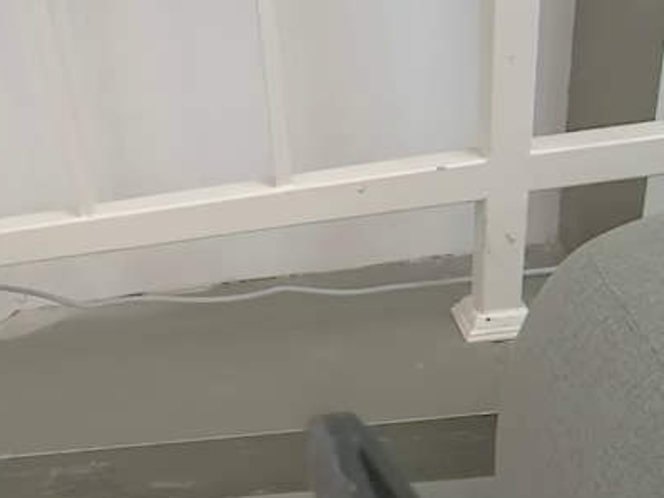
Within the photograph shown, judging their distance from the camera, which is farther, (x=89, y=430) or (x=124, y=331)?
(x=124, y=331)

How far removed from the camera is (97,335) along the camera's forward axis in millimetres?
937

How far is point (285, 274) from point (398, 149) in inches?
7.81

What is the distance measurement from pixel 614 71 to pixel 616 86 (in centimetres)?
1.6

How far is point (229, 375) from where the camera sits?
0.84 metres

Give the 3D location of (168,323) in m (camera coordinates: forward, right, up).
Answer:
(0.954, -0.187, -0.085)

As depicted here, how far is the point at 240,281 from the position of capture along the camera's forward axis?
1053 millimetres

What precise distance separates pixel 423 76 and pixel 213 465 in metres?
0.51

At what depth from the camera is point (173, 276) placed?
1.04 m

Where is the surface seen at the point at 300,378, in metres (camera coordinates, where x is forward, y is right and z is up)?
(0.822, -0.029, -0.127)

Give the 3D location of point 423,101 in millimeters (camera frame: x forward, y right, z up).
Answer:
(1022, 99, 165)

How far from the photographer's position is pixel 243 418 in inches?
30.02

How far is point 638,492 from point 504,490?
19.8 cm

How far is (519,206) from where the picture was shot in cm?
82.8

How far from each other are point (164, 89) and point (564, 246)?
19.06 inches

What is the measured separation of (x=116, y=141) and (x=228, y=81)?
150 millimetres

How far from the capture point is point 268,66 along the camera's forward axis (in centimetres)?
75.3

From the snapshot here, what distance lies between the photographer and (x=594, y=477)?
0.40 metres

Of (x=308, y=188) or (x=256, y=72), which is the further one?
(x=256, y=72)

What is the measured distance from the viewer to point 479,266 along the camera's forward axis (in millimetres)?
866
